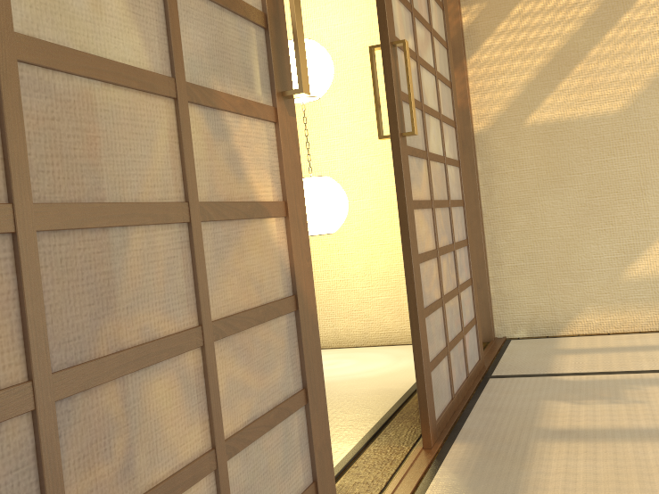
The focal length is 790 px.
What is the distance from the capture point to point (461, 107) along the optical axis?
4432 mm

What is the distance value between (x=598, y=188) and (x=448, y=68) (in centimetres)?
126

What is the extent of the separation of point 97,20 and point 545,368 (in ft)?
9.73

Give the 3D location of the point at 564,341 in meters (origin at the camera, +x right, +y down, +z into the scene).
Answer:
(1.22, 0.49, 4.19)

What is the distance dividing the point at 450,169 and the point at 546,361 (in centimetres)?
102

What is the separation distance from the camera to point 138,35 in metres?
1.06

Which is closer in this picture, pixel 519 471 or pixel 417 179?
pixel 519 471

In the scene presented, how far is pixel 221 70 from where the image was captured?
1.30 m

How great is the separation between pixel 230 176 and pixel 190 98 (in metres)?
0.17

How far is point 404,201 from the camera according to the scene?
249 centimetres

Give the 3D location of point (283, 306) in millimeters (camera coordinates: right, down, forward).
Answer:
(-85, 109, 1448)

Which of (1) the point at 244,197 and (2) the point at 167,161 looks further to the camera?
(1) the point at 244,197

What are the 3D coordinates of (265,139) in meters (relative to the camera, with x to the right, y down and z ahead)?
(-0.12, -0.20, 1.45)

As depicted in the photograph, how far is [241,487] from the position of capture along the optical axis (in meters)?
1.23

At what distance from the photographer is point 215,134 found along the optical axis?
1.26m

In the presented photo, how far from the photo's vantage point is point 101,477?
893mm

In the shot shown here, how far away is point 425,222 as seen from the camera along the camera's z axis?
280 centimetres

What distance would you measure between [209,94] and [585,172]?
3.50 meters

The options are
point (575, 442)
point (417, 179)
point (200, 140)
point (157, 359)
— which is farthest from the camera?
point (417, 179)

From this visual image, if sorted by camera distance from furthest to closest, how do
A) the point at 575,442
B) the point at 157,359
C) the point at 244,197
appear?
the point at 575,442 > the point at 244,197 > the point at 157,359

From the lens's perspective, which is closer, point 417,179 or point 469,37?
point 417,179

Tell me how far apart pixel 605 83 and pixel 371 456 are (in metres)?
2.71

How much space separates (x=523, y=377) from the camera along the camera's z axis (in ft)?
11.1
